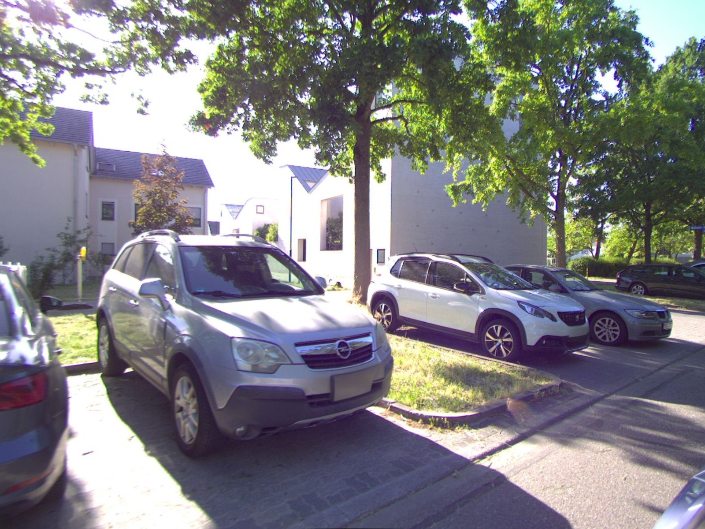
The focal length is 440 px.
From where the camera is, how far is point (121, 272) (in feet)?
17.1

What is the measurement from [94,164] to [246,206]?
28798mm

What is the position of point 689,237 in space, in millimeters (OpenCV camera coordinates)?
(42530, -3293, 54864)

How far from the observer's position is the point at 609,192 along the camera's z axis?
27.7 metres

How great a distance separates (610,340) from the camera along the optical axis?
809 centimetres

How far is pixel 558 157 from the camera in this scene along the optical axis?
19.5 meters

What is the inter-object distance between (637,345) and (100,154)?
3699 cm

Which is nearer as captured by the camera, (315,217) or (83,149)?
(83,149)

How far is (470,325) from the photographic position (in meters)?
7.01

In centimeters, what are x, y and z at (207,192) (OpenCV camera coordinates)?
(-1143, -548, 3462)

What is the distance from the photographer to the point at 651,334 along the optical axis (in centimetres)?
777

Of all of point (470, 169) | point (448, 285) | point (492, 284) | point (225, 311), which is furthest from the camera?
point (470, 169)

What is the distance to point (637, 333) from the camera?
778 centimetres

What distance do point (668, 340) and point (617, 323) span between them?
1.22 m

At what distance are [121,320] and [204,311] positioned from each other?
7.09 ft

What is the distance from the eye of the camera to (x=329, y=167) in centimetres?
1536

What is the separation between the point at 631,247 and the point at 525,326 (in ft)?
161

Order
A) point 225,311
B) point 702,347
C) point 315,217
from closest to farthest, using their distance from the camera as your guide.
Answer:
1. point 225,311
2. point 702,347
3. point 315,217

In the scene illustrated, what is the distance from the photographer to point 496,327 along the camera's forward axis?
21.8 ft

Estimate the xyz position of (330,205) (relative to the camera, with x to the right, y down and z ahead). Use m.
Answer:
(-2.21, -5.83, 44.58)

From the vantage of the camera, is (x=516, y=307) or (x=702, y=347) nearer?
(x=516, y=307)

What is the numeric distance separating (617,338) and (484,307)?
3.10 meters

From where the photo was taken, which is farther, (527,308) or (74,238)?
(74,238)
